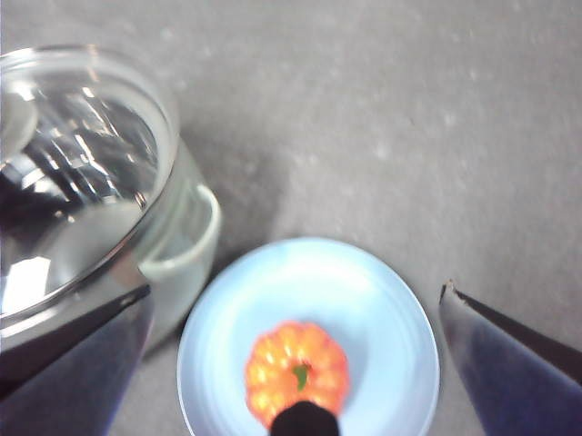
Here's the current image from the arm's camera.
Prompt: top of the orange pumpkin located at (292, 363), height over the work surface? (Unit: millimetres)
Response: 59 millimeters

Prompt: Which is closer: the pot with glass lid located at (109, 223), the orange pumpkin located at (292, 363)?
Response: the orange pumpkin

